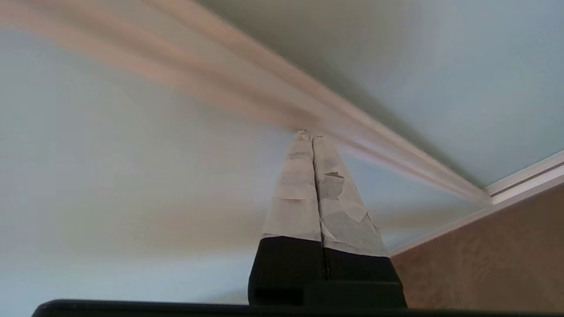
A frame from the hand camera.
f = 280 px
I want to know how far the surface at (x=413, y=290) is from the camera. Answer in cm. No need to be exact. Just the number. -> 83
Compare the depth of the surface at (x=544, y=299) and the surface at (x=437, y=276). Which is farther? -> surface at (x=437, y=276)
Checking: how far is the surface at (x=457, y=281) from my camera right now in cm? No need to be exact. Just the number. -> 77
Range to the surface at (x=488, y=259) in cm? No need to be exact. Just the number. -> 74
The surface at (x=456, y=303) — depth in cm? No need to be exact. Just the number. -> 76
